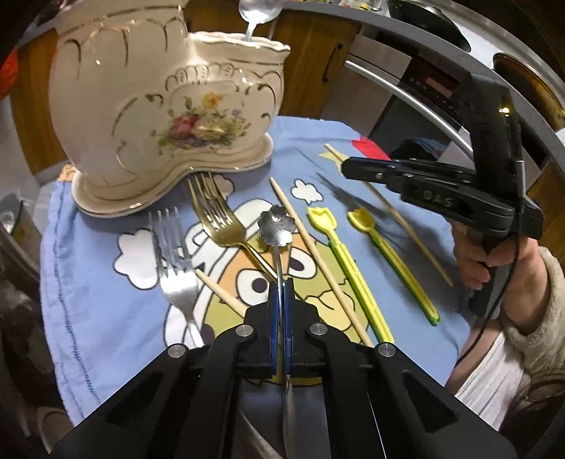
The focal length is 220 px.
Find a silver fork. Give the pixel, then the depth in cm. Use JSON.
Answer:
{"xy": [174, 261], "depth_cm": 12.8}

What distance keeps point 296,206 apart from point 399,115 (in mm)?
462

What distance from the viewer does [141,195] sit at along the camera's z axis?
0.405 ft

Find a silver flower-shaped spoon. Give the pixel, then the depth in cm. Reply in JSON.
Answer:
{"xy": [277, 225], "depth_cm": 15.7}

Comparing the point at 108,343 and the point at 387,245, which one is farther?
the point at 387,245

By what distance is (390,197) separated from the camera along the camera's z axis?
246mm

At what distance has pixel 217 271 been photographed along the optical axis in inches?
5.24

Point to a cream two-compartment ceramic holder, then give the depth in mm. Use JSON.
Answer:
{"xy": [157, 104], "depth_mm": 85}

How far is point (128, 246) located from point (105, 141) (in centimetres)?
7.3

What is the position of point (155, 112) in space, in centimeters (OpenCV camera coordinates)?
(-6.5, -6.1, 8.8)

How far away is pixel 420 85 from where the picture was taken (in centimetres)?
35.6

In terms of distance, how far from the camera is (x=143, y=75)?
0.067 metres

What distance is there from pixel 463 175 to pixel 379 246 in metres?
0.100

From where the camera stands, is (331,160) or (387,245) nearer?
(387,245)

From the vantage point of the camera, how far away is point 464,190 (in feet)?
0.323

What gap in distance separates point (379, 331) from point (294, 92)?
2.702 ft

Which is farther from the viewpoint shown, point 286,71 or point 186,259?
point 286,71

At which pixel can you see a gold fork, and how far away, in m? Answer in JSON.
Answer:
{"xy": [218, 219], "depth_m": 0.156}

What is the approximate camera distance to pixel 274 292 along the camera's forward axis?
0.362 ft

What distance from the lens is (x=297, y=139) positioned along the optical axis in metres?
0.255

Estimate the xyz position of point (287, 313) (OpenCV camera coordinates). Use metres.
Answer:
(0.002, 0.037, 0.093)

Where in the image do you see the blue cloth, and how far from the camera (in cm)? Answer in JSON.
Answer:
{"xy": [104, 282], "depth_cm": 10.1}
